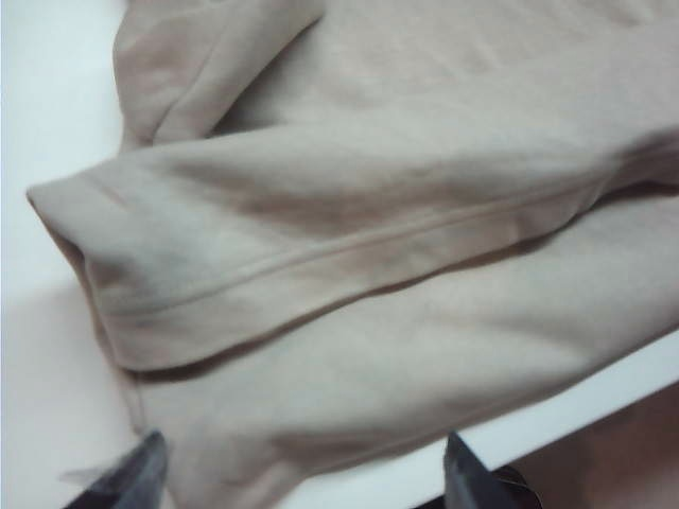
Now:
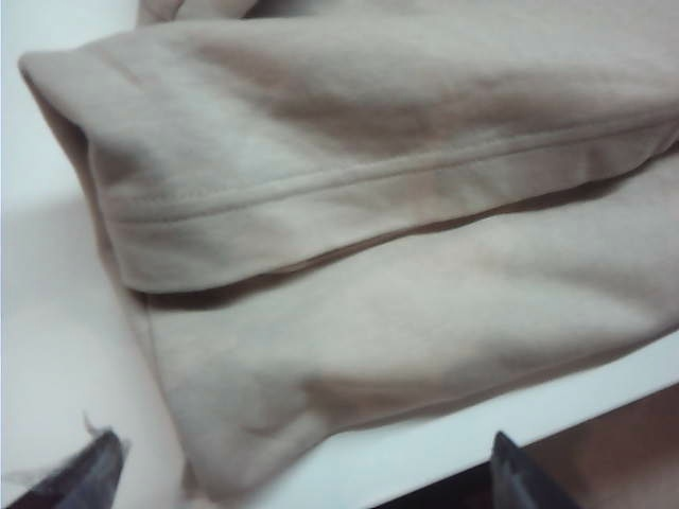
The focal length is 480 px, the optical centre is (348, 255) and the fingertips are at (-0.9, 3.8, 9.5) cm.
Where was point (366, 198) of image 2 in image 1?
[324, 271]
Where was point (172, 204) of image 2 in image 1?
[155, 298]
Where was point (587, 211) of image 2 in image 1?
[522, 265]
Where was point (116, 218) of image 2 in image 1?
[108, 313]
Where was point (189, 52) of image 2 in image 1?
[166, 171]
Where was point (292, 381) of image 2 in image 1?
[263, 438]
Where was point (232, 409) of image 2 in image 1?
[212, 466]
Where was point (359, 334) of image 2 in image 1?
[320, 391]
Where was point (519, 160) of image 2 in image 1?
[455, 229]
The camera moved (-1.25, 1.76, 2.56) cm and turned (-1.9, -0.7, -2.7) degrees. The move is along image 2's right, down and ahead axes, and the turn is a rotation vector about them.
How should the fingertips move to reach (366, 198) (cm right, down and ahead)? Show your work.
In image 1: (324, 271)
Lens distortion: small
With the camera's turn undone = (324, 271) rotated by (1.9, 0.7, 2.7) degrees = (330, 254)
Shift in y = 254 - 198 = 56 px
Pixels from centre = 254 - 255 = -1 px
Depth = (focal length * move down - pixels from centre * move ahead) / shift = (480 * 1.76 - (-1) * 2.56) / 56 = (844.8 - (-2.56)) / 56 = 847.36 / 56 = 15.1 cm
Right of the camera = (x - centre x) * depth / focal length = (366 - 348) * 15.1 / 480 = 0.6 cm
Down from the camera = (y - centre y) * depth / focal length = (198 - 255) * 15.1 / 480 = -1.8 cm
From the fingertips = (right, down, depth) - fingertips = (0.6, -1.8, 15.1) - (-0.9, 3.8, 9.5) = (1.5, -5.6, 5.6) cm
Would the fingertips close on that exact spot? no
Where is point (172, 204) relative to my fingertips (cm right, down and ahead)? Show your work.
In image 1: (155, 298)
Lens distortion: small
With the camera's turn undone = (155, 298) rotated by (1.9, 0.7, 2.7) degrees = (161, 273)
Shift in y = 273 - 204 = 69 px
Pixels from centre = 273 - 255 = 18 px
Depth = (focal length * move down - pixels from centre * move ahead) / shift = (480 * 1.76 - 18 * 2.56) / 69 = (844.8 - 46.08) / 69 = 798.72 / 69 = 11.6 cm
Right of the camera = (x - centre x) * depth / focal length = (172 - 348) * 11.6 / 480 = -4.3 cm
Down from the camera = (y - centre y) * depth / focal length = (204 - 255) * 11.6 / 480 = -1.2 cm
From the fingertips = (right, down, depth) - fingertips = (-4.3, -1.2, 11.6) - (-0.9, 3.8, 9.5) = (-3.4, -5.0, 2.1) cm
Would the fingertips close on that exact spot? no
